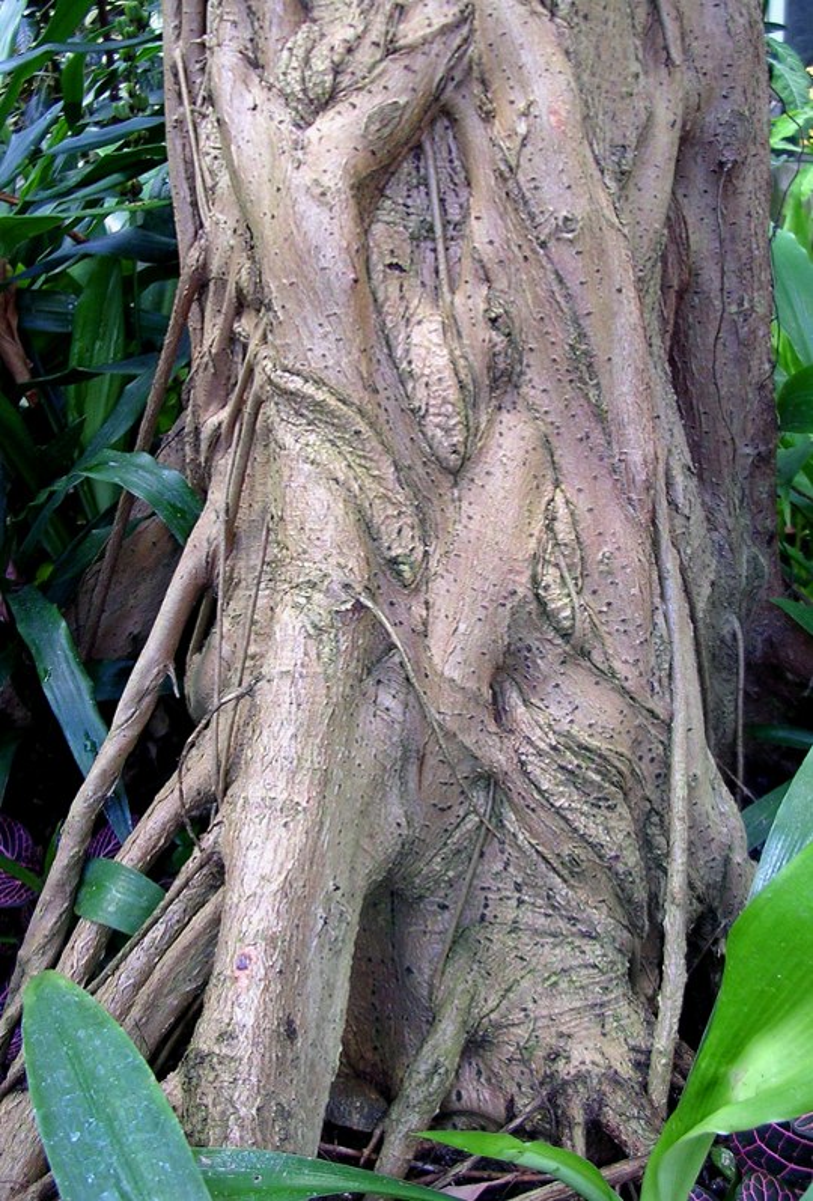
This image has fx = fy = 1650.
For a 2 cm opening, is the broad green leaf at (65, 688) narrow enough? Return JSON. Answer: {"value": false}
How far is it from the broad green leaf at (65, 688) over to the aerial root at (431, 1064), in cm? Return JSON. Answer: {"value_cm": 42.1}
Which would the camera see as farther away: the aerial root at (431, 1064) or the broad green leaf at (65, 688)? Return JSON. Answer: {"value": "broad green leaf"}
